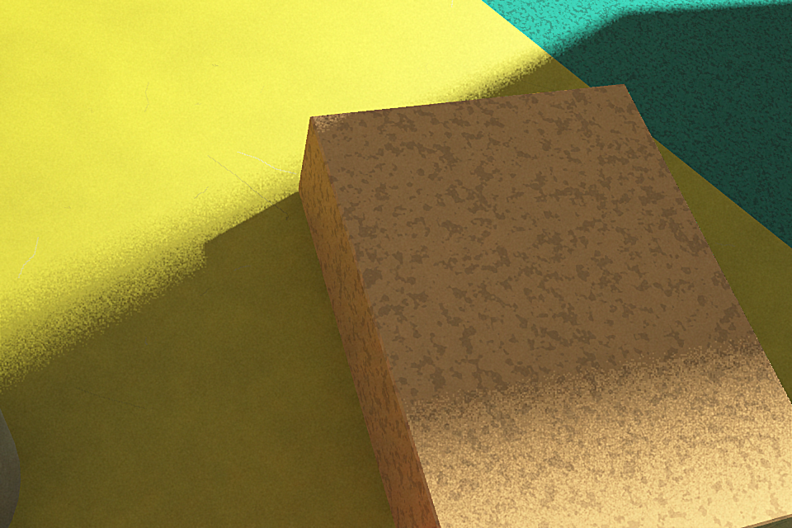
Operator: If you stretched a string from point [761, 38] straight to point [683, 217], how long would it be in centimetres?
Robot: about 18.3 centimetres
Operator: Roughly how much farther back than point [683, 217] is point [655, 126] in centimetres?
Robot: about 8.7 centimetres
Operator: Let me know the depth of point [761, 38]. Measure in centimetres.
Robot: about 47.4 centimetres
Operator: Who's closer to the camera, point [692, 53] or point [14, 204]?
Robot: point [14, 204]
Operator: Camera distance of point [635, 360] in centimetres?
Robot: about 30.5 centimetres
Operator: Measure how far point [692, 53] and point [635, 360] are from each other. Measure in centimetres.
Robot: about 21.4 centimetres
